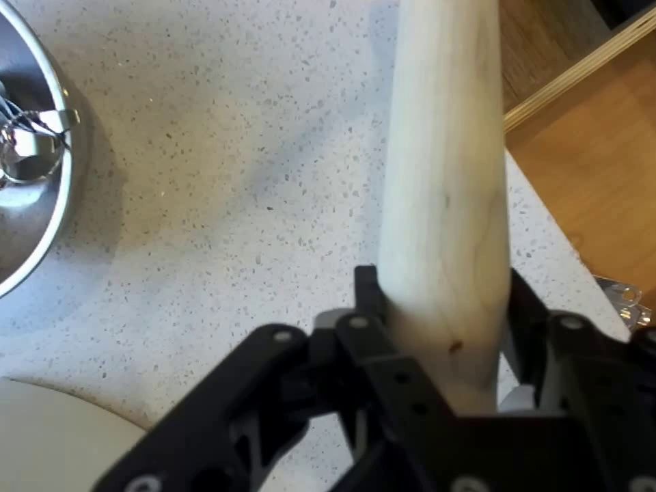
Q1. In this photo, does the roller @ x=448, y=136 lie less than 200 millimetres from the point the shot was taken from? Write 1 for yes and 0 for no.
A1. 1

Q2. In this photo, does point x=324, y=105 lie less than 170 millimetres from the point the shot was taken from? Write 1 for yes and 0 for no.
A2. 0

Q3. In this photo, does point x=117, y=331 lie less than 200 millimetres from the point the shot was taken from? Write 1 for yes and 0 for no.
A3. 0

